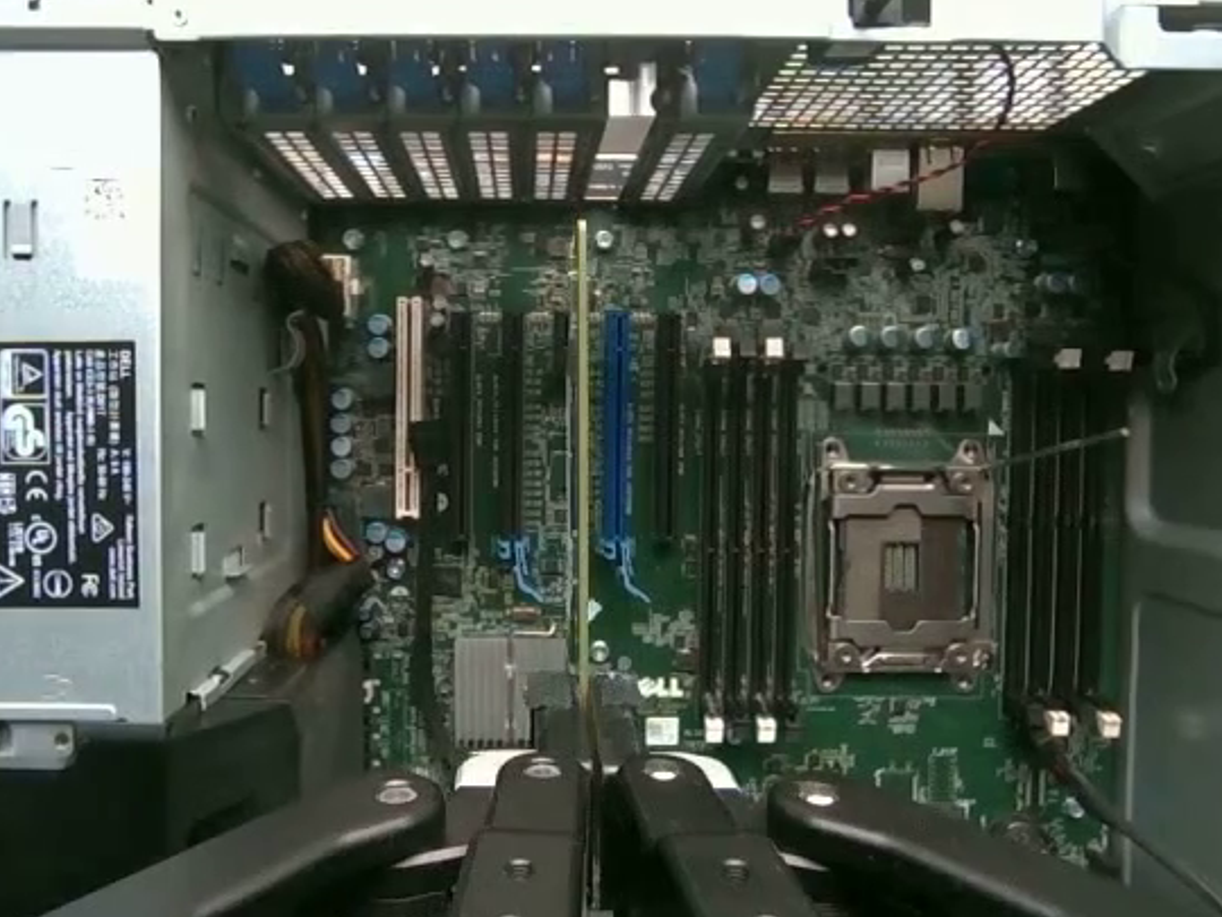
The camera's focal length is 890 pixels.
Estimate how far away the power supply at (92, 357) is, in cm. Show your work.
True size ≈ 16.3 cm
Edges: (92, 50), (92, 727)
Size in pixels = 727 − 50 = 677 px
Distance = focal length × true size / size in pixels = 890 × 16.3 / 677 = 21.4 cm
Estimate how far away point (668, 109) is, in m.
0.249
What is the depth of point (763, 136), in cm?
32.6
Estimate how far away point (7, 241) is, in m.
0.213
